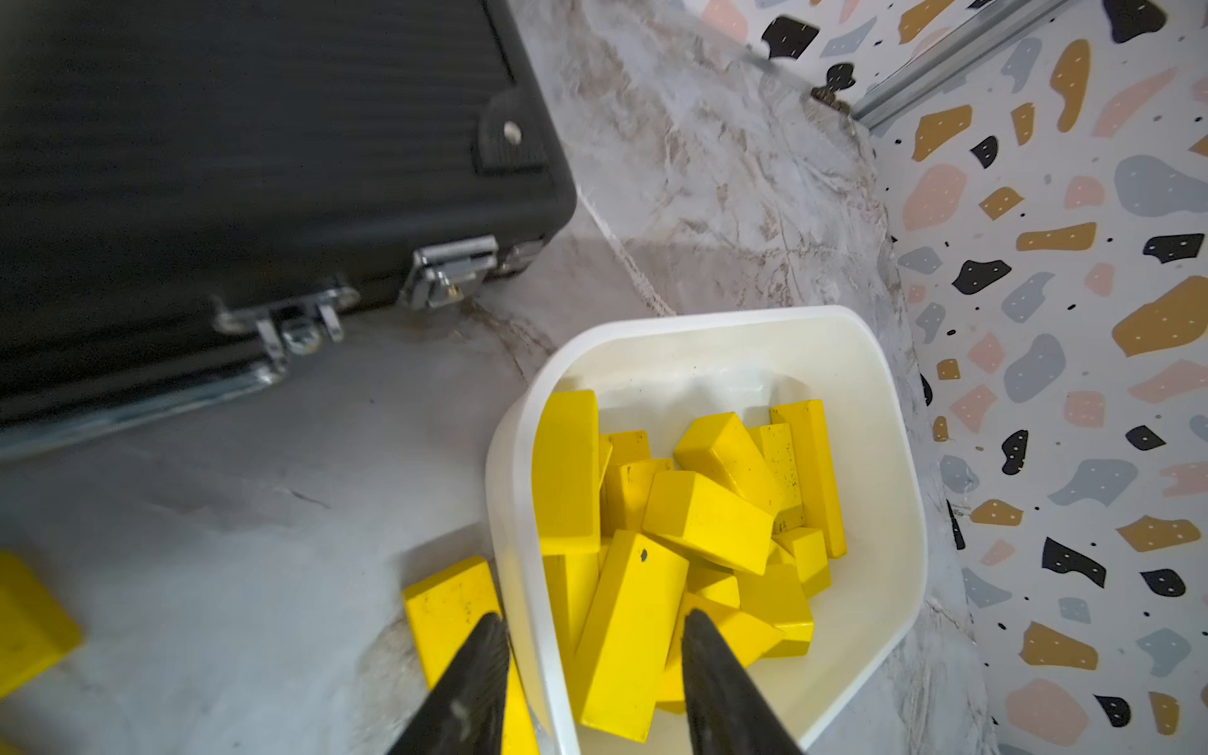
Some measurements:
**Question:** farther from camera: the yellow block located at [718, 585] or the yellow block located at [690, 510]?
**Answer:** yellow block located at [718, 585]

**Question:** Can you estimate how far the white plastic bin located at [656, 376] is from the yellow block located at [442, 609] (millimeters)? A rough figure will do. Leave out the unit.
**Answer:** 145

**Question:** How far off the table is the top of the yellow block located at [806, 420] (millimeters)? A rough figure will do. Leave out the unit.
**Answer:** 32

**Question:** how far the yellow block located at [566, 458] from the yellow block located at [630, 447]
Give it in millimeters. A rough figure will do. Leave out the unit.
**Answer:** 45

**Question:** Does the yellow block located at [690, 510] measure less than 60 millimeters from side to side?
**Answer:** yes

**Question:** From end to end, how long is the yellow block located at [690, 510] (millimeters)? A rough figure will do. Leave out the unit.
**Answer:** 55

